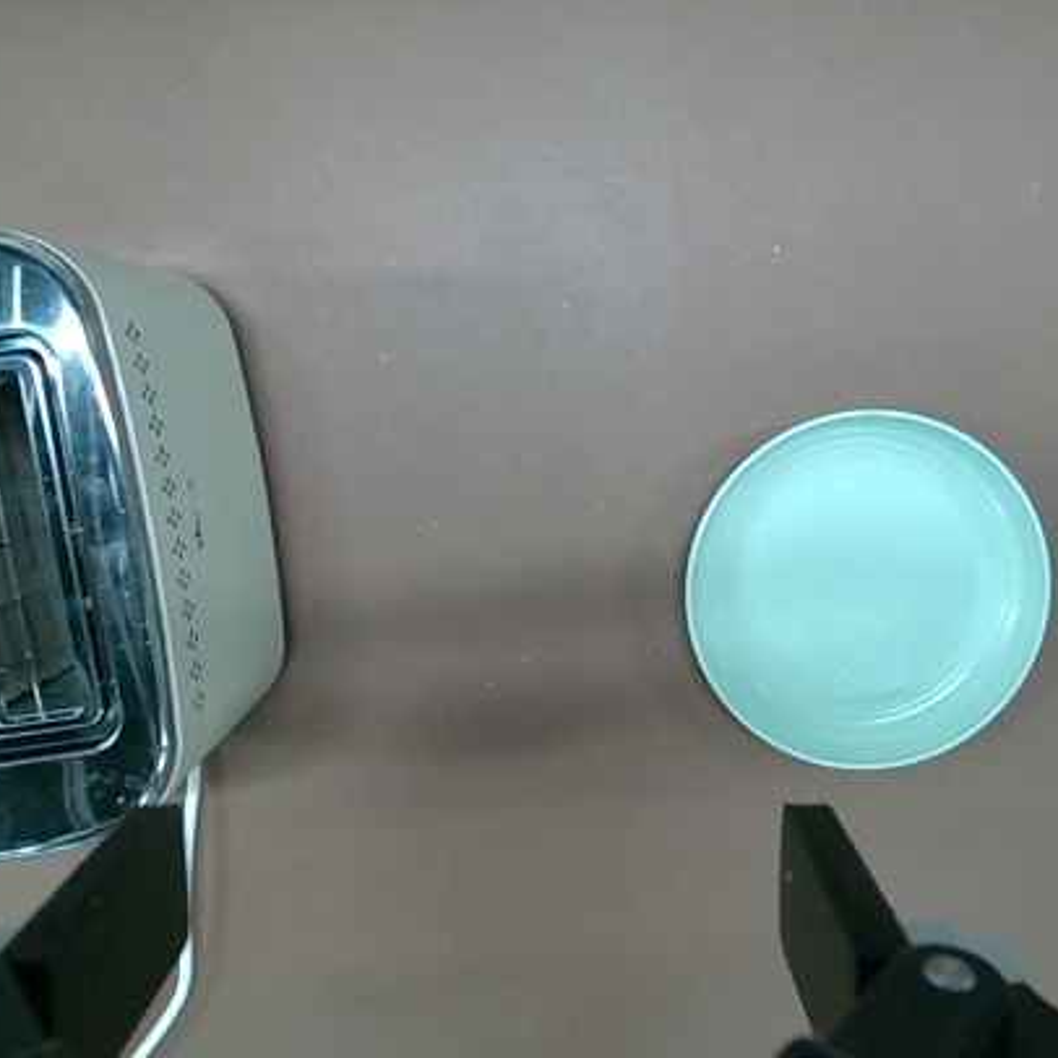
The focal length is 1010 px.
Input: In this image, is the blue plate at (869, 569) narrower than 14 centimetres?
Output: No.
